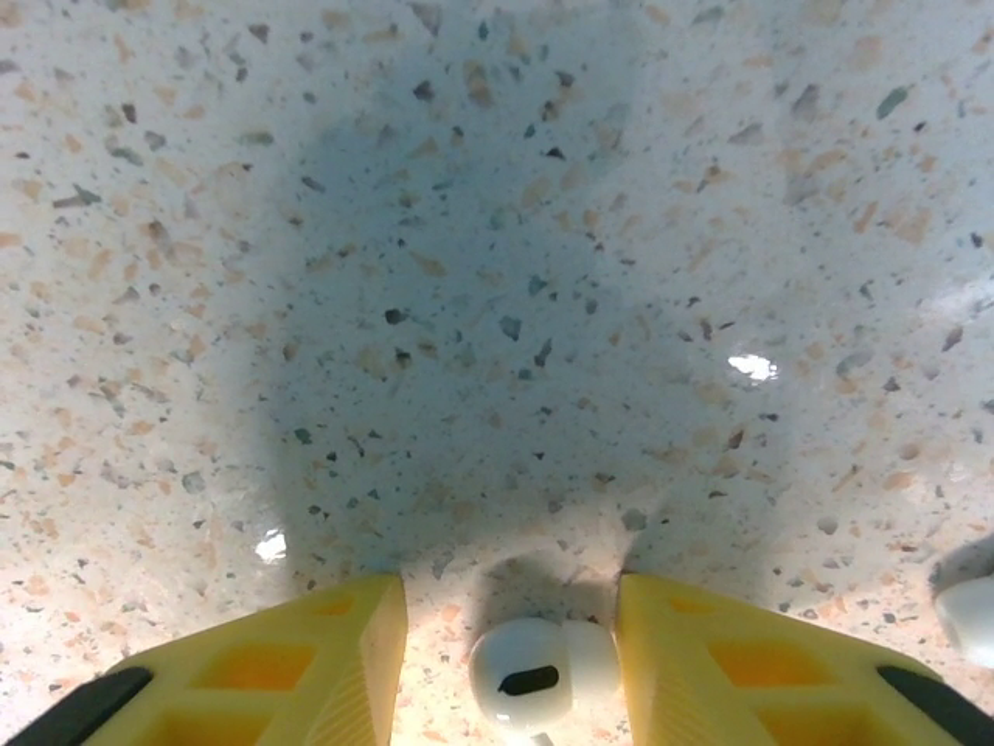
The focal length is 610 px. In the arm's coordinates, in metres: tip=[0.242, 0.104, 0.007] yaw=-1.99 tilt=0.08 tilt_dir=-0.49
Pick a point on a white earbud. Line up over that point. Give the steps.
White earbud: pixel (536, 676)
Spot straight below the gripper: (508, 605)
Gap right in the image ~ 0.003 m
Gap up in the image ~ -0.003 m
Image right, in the arm's axes = (cos(yaw), sin(yaw)) = (cos(-1.99), sin(-1.99)) = (-0.407, -0.913)
Image up, in the arm's axes = (-sin(yaw), cos(yaw)) = (0.913, -0.407)
Move = gap right * image right + gap up * image up = 0.003 * (-0.407, -0.913) + (-0.003) * (0.913, -0.407) = (-0.004, -0.002) m
Target = tip + move = (0.242, 0.104) + (-0.004, -0.002) = (0.238, 0.102) m
Length of the move = sqrt((-0.004)**2 + (-0.002)**2) = 0.004 m
Lined up before the move (within 0.02 m)? 0.004 < 0.02, so yes
